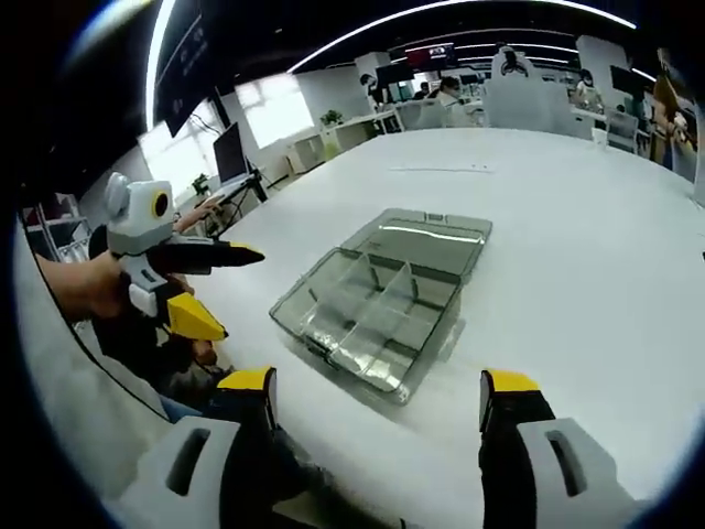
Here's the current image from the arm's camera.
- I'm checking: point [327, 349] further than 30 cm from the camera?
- No
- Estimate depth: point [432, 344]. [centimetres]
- 16.2 cm
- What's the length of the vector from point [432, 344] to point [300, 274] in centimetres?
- 24.7 cm
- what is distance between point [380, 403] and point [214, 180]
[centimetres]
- 384.0 cm
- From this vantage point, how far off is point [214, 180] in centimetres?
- 280.1 cm
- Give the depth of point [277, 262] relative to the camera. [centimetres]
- 40.4 cm
